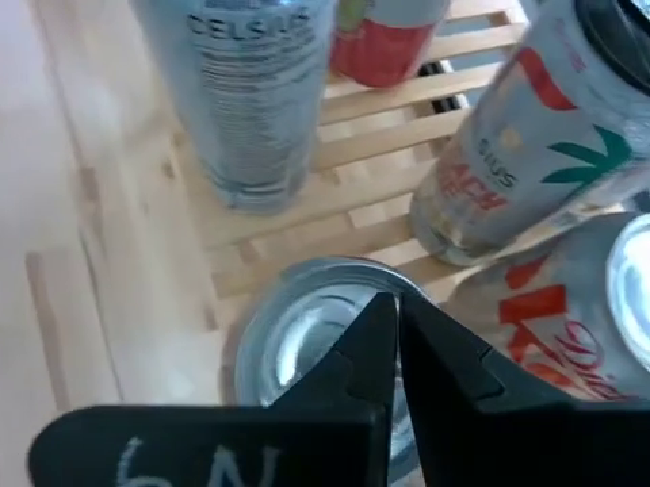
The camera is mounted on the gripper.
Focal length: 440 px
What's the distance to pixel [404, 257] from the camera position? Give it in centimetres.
24.1 centimeters
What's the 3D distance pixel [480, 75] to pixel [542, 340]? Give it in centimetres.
20.3 centimeters
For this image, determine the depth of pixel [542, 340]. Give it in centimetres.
13.7 centimeters
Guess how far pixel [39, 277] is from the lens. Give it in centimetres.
38.0 centimeters
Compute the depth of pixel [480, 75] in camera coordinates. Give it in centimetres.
27.9 centimeters
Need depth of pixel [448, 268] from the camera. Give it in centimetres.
23.9 centimeters
